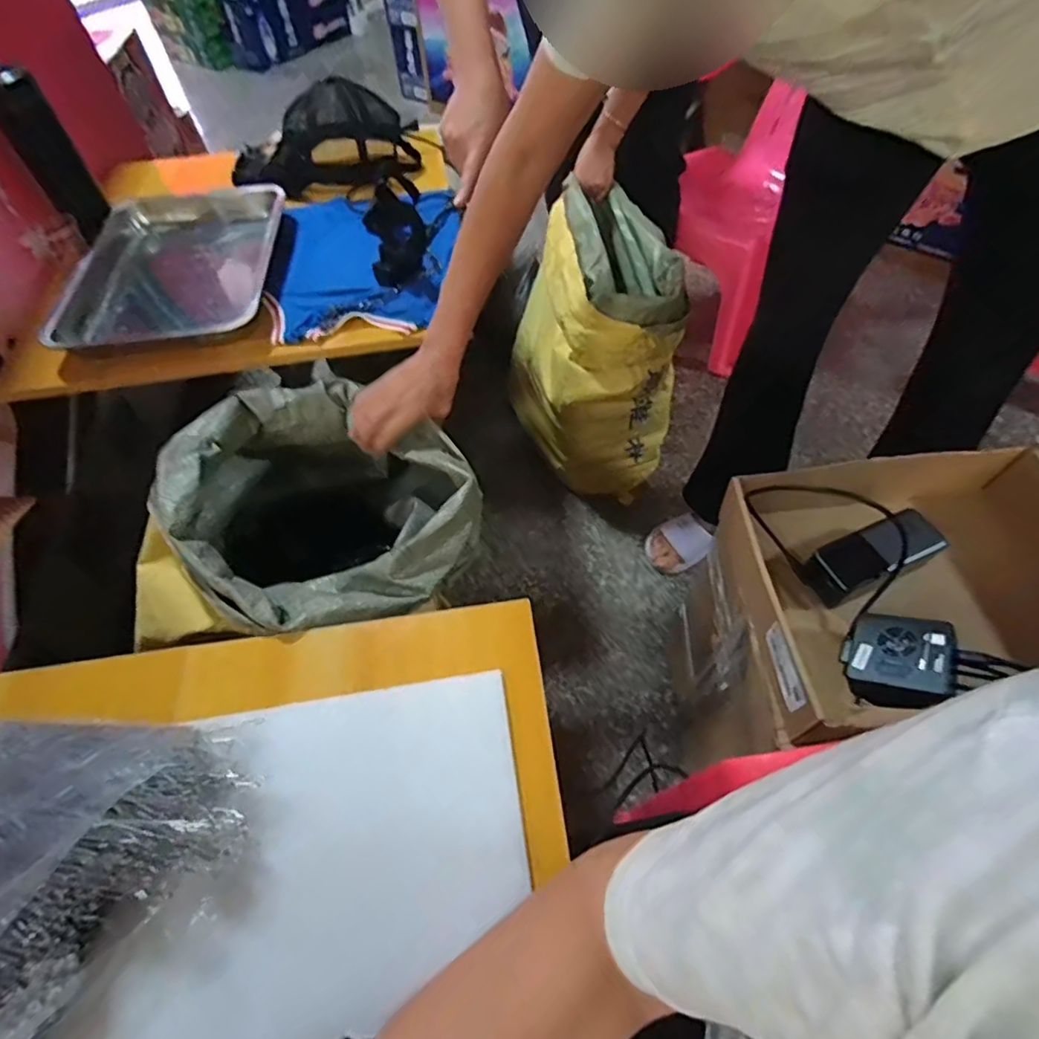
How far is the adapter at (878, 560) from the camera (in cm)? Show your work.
Opposite edges: (806, 587), (933, 524)
True span: about 16.2 cm
Span in the image = sqrt((933 - 806)^2 + (587 - 524)^2) = 142 px
Focal length: about 560 px
Depth = focal length * true span / span in the image = 560 * 16.2 / 142 = 63.9 cm
